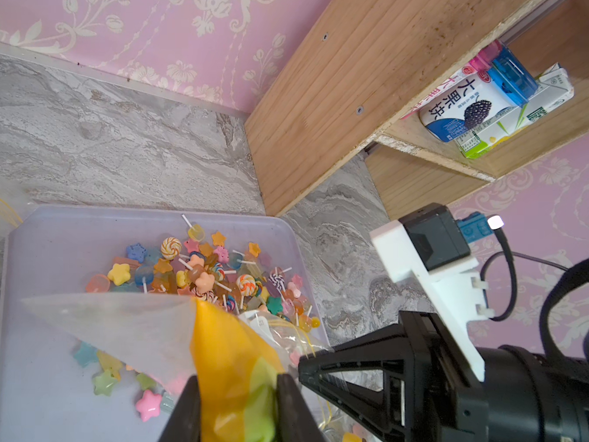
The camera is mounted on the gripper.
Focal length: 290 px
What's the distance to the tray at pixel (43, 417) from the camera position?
20.9 cm

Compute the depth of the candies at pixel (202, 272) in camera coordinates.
33.3 cm

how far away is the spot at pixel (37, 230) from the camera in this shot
26.0 cm

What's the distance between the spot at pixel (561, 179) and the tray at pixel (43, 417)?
86.8 cm

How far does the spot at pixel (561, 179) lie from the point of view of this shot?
66.4 cm

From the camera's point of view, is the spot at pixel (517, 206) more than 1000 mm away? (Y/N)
N

